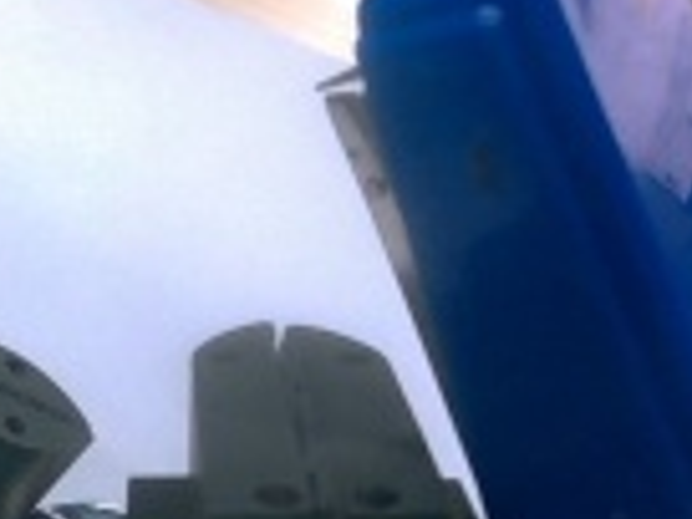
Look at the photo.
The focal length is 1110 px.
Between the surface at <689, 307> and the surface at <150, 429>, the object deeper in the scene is the surface at <150, 429>.
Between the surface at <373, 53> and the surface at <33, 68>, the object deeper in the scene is the surface at <33, 68>.
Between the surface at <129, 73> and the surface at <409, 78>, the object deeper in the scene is the surface at <129, 73>.
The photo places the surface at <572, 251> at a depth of seventy-four millimetres.
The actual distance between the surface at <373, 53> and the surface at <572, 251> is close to eighteen millimetres.
